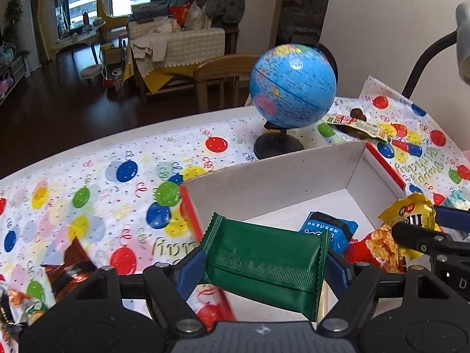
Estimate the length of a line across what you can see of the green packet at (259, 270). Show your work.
Actual size ~ 4.5 cm
Edge pixels: (254, 301), (268, 226)
Size in the image = sqrt((268 - 254)**2 + (301 - 226)**2) = 76 px
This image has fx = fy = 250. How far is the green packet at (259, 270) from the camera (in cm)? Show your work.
Distance from the camera = focal length * actual size / size in the image = 250 * 4.5 / 76 = 14.8 cm
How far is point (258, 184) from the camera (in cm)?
32.1
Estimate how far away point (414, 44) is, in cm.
60.8
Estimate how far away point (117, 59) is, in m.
2.17
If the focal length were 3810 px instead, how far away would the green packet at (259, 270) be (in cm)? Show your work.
Distance from the camera = focal length * actual size / size in the image = 3810 * 4.5 / 76 = 225.6 cm
